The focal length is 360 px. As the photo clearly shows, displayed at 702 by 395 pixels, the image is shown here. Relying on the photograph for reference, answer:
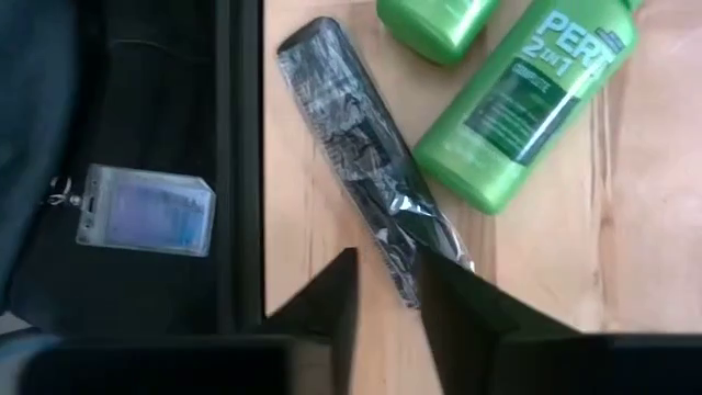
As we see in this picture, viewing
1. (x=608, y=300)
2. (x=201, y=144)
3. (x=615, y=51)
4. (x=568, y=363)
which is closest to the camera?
(x=568, y=363)

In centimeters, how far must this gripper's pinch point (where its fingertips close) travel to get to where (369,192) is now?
3.1

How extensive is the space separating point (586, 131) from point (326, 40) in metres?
0.109

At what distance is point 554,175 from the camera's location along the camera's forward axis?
142mm

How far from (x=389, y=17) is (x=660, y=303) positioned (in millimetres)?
153

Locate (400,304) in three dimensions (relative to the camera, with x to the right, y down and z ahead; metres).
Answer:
(0.018, 0.044, 0.145)

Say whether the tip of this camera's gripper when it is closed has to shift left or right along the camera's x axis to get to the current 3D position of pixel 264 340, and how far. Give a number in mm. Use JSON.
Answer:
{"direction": "left", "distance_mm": 20}

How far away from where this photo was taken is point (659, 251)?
0.138m

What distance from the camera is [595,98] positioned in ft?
0.462

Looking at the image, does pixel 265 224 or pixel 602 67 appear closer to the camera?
pixel 602 67

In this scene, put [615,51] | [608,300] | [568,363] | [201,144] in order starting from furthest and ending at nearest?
[201,144] > [608,300] > [615,51] > [568,363]

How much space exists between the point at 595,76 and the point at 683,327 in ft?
0.342

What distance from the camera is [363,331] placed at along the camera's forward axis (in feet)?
0.483

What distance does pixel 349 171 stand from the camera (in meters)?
0.133

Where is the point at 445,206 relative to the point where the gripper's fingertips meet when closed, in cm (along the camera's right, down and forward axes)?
(2.6, -1.5, 3.8)

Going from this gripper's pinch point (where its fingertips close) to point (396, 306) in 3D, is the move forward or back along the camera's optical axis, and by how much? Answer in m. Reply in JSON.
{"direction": "forward", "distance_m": 0.036}

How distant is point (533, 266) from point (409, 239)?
0.188ft

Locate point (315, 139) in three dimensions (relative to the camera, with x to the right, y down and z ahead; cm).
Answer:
(-1.8, -2.5, 15.3)

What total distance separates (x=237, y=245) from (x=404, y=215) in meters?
0.077

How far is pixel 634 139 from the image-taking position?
13.9 cm

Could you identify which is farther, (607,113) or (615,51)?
(607,113)

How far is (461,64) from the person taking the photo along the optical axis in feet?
0.475

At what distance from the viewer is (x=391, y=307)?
0.146m

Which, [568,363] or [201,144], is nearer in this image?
[568,363]

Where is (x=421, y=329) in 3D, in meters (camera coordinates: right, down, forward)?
(0.026, 0.053, 0.144)

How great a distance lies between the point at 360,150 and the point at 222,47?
8.7cm

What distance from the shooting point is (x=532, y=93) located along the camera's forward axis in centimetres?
11.6
